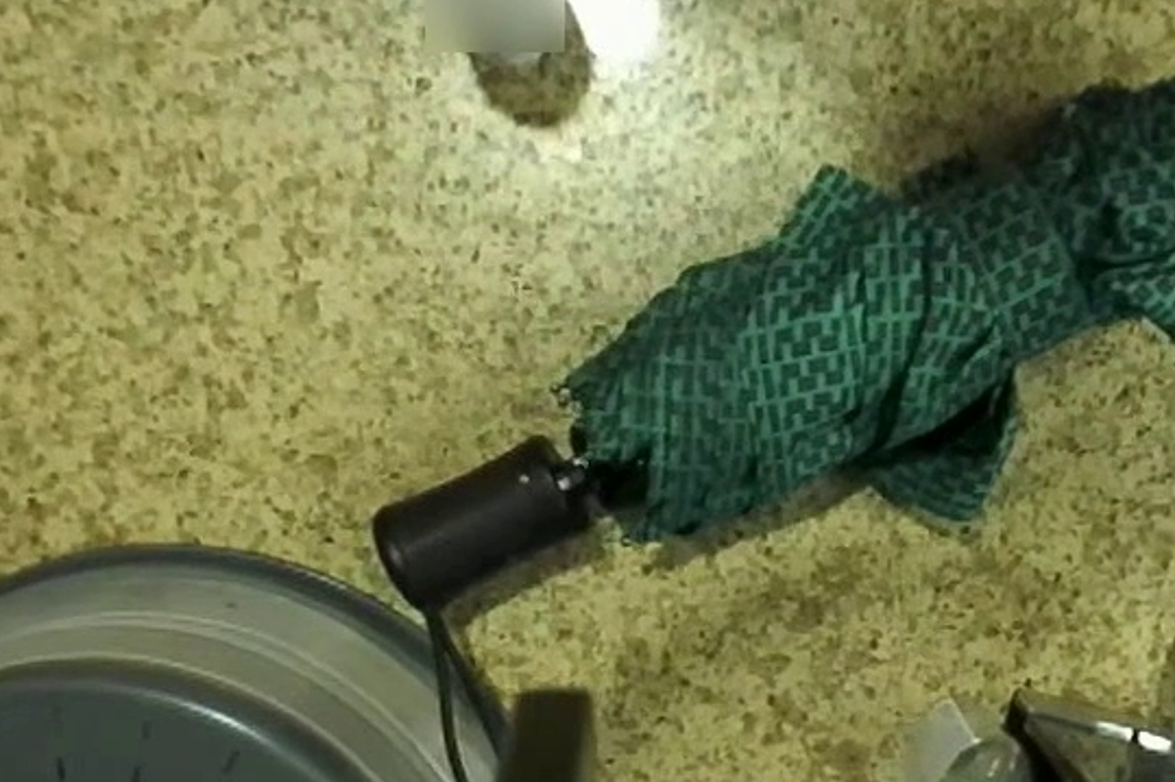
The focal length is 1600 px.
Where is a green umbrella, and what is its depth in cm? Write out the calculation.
Pixel: (812, 362)
Edges: (822, 171), (1014, 427)
Span in pixels = sqrt((1014 - 822)**2 + (427 - 171)**2) = 320 px
Real span ~ 9.4 cm
Depth = focal length * real span / span in pixels = 1600 * 9.4 / 320 = 47.0 cm
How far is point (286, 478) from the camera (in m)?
0.51
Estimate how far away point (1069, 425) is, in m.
0.50
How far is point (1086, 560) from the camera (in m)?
0.50
